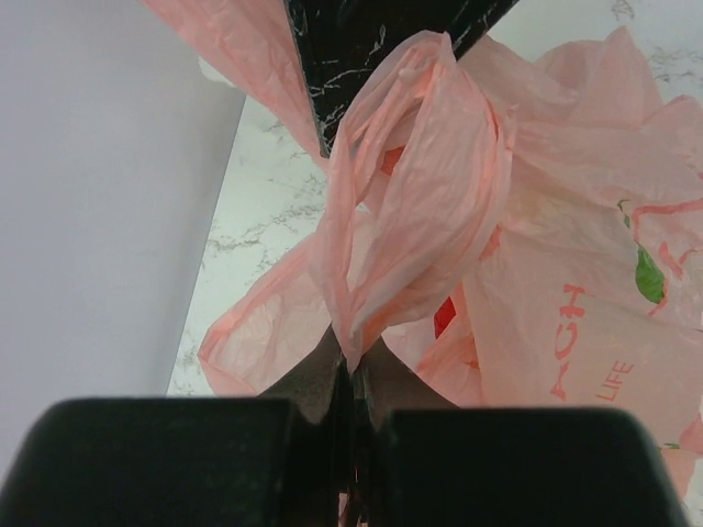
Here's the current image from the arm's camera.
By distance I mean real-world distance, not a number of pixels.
Say how far the spot at pixel [163, 355] is from the spot at pixel [464, 477].
Roughly 651 mm.
Of the two, the spot at pixel [100, 474] and the spot at pixel [57, 169], which one is farther back?
The spot at pixel [57, 169].
Straight-line distance, the spot at pixel [100, 474] to the spot at pixel [170, 224]?
Roughly 575 mm.
how far away is the spot at pixel [213, 91] from the spot at pixel [202, 169]
Roughly 99 mm.
